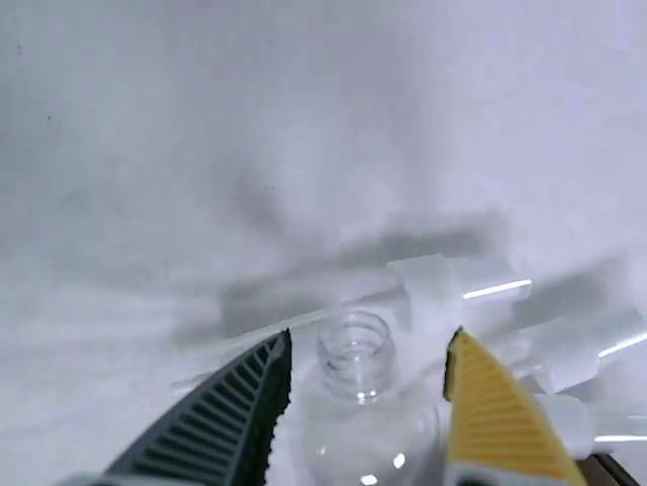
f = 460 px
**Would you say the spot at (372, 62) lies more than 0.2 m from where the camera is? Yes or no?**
No.

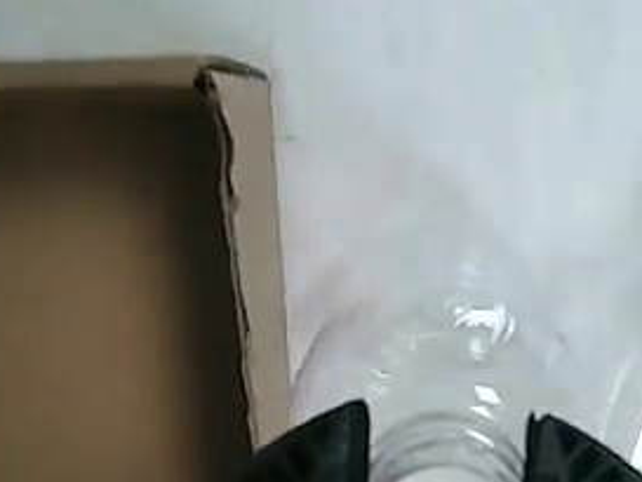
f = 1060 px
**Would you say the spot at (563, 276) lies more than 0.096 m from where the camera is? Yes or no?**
Yes.

